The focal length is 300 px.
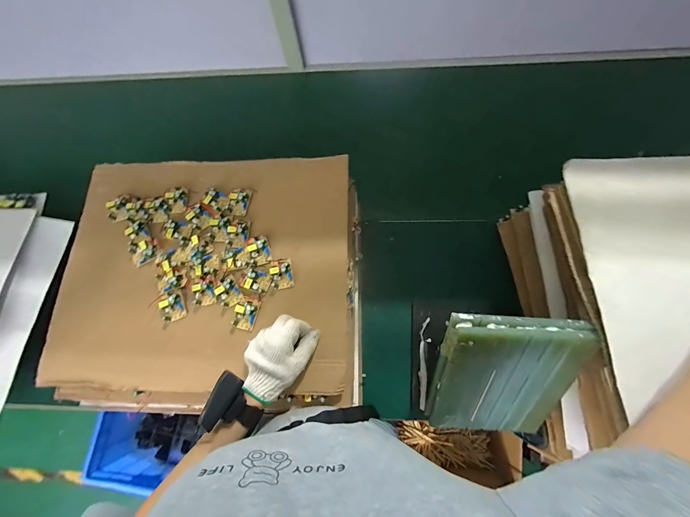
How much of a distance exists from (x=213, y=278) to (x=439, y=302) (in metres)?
0.421

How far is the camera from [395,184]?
837 millimetres

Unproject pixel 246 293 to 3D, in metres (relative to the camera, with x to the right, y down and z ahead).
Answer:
(-0.171, 0.060, 0.515)

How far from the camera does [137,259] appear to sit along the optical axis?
0.528 meters

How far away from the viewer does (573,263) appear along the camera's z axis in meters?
0.401

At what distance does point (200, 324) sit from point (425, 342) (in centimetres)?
40.5

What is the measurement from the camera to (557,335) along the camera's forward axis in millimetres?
370

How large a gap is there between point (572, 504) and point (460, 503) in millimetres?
69

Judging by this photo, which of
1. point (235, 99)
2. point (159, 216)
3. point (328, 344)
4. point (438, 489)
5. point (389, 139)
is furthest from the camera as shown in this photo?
point (235, 99)

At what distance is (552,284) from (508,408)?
0.208m

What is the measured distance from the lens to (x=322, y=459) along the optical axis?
0.270 m

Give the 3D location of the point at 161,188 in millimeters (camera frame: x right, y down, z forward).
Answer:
(-354, -136, 574)

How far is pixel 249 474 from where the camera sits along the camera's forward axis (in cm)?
25.1

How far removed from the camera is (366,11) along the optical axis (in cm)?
64.8

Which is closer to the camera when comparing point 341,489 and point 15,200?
point 341,489

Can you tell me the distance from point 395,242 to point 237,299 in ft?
1.090

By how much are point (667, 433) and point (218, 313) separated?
21.19 inches

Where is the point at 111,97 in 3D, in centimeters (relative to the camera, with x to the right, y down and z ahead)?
(-81.3, -55.9, 103.4)

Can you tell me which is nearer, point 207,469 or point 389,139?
point 207,469

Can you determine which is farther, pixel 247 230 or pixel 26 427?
pixel 26 427

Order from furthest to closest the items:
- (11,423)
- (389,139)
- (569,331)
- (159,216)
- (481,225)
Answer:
(11,423) > (389,139) > (481,225) > (159,216) > (569,331)

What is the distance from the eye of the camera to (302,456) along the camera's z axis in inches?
10.85

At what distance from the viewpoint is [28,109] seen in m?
0.872
